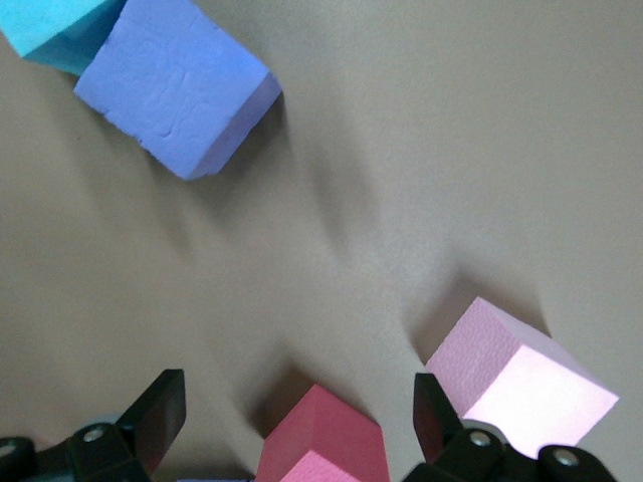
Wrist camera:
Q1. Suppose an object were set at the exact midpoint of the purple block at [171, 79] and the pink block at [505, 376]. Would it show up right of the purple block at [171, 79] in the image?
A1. yes

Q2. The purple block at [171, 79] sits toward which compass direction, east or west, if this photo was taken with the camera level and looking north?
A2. west

